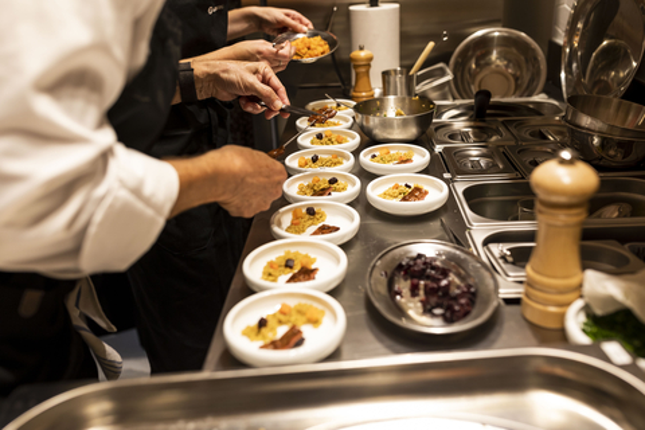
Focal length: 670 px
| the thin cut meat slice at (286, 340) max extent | 5.0cm |
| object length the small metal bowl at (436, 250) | 17.5cm |
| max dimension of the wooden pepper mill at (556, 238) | 20.5cm |
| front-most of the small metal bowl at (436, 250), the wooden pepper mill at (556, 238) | the wooden pepper mill |
